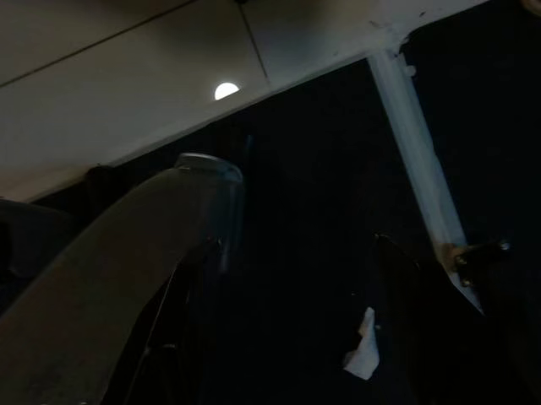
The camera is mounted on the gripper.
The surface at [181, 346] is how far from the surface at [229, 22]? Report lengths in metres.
0.673
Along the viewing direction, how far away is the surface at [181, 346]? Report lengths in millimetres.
74
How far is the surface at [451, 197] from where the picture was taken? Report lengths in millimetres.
614
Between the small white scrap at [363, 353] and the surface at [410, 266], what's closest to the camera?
surface at [410, 266]
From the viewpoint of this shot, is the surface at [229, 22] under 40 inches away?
yes
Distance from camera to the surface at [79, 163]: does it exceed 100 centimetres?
no
